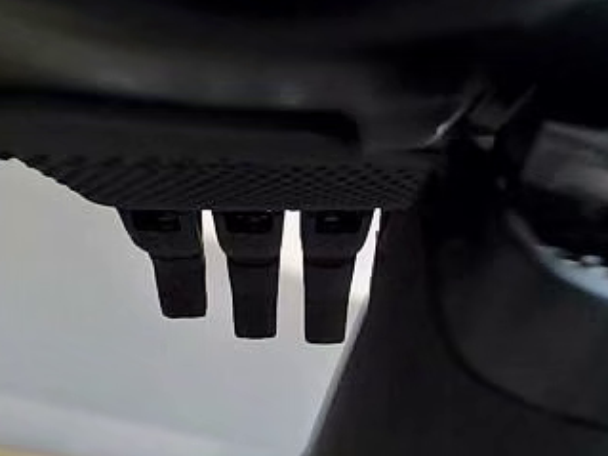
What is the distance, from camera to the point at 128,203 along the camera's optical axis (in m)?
0.087

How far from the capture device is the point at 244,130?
0.064 metres

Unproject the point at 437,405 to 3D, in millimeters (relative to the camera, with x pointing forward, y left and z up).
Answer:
(68, -16, -22)

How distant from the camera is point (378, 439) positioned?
0.242 feet

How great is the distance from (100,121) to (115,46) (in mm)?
10

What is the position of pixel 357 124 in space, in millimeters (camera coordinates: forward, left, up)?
(63, -6, 11)

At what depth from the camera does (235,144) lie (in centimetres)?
6.6

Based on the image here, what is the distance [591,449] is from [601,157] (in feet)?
0.107

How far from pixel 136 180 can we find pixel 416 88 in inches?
1.57

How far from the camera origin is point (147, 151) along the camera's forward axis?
67 millimetres

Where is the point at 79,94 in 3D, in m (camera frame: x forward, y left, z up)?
(0.062, 0.023, 0.013)

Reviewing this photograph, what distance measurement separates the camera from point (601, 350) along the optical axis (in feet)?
0.195

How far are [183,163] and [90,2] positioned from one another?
2.4 cm

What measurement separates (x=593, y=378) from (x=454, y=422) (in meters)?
0.016

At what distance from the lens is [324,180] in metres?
0.076

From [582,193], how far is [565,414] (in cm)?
2.5

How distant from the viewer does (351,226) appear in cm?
10.8

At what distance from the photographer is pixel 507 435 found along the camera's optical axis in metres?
0.065
